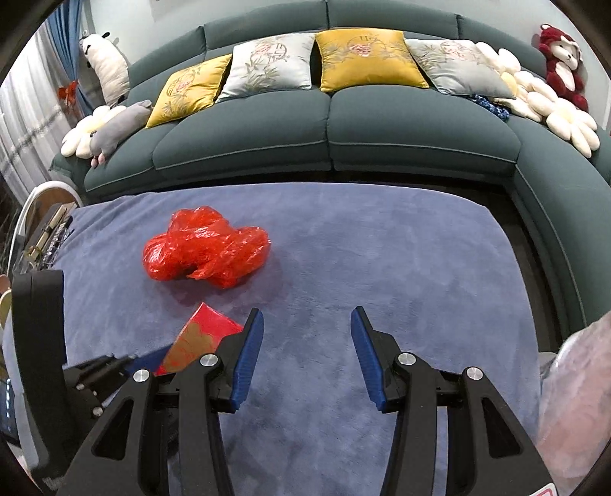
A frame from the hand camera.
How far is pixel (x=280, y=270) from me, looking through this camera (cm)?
23.6
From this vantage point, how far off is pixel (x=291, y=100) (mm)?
698
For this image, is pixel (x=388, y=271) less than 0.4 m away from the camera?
yes
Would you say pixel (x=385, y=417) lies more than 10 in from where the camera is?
no
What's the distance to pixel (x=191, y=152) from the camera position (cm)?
71.9
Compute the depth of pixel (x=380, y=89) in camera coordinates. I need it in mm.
662
